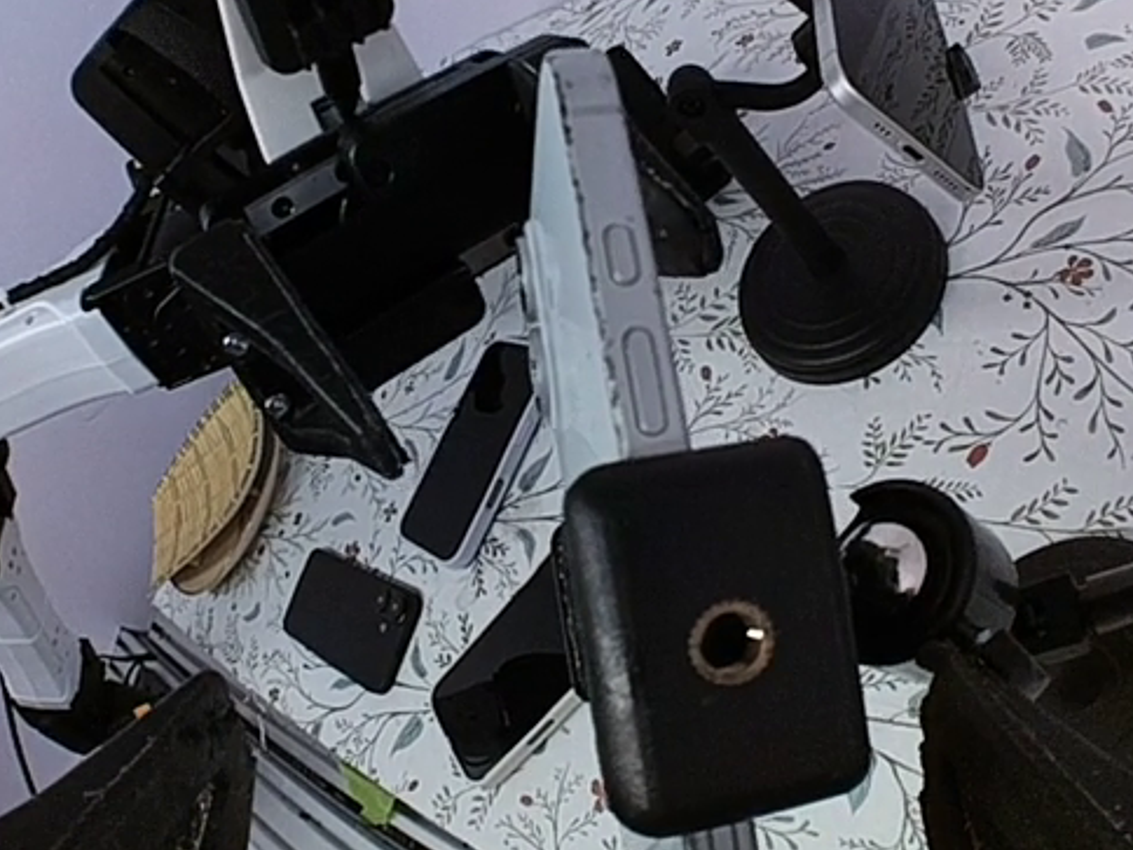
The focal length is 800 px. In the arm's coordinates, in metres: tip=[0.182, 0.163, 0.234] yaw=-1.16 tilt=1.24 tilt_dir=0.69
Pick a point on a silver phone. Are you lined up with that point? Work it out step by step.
Silver phone: at (879, 29)
Where the gripper would land if it went straight down: (983, 768)
Offset right in the image: about 0.069 m (as if seen from straight overhead; perspective puts the point's pixel left of the landing spot)
Offset up in the image: about 0.202 m
Image right, in the arm's axes = (cos(yaw), sin(yaw)) = (cos(-1.16), sin(-1.16)) = (0.399, -0.917)
Image up, in the arm's axes = (-sin(yaw), cos(yaw)) = (0.917, 0.399)
Move = offset right * image right + offset up * image up = 0.069 * (0.399, -0.917) + 0.202 * (0.917, 0.399) = (0.213, 0.017) m
Goal = tip + move = (0.182, 0.163) + (0.213, 0.017) = (0.395, 0.180) m
Length of the move = sqrt(0.213^2 + 0.017^2) = 0.214 m
Lined up (within 0.02 m)? 0.214 >= 0.02, so no
